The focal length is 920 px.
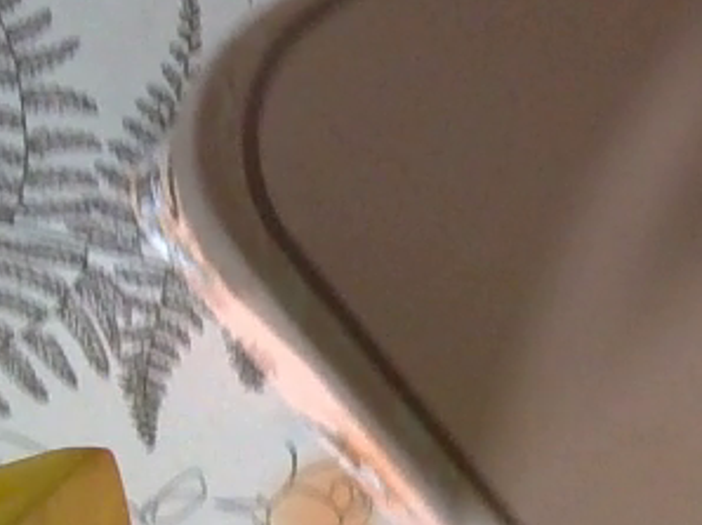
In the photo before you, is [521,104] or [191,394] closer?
[521,104]

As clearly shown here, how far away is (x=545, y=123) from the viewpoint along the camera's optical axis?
8.7cm

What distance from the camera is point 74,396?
0.518 feet

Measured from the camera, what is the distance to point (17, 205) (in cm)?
15.4

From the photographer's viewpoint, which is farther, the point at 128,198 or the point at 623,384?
the point at 128,198

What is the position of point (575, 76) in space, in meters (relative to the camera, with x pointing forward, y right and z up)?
(0.088, 0.022, 0.018)

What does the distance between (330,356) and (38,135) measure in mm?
91

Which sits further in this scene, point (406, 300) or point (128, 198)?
point (128, 198)

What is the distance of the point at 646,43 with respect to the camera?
9.1 cm

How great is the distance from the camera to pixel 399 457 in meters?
0.09

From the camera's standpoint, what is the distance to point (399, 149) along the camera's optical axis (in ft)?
0.27

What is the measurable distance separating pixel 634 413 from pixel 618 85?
0.03 metres

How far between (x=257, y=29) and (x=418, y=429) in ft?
0.13

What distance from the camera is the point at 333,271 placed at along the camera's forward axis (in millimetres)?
82

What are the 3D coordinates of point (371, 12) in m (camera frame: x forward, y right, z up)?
(0.082, 0.002, 0.023)

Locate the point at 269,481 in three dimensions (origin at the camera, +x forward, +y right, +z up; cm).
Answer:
(16.8, -1.4, -3.8)

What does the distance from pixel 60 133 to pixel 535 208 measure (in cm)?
9.6

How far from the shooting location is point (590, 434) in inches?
3.52

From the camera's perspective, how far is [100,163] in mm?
158

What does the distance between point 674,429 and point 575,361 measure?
0.01m
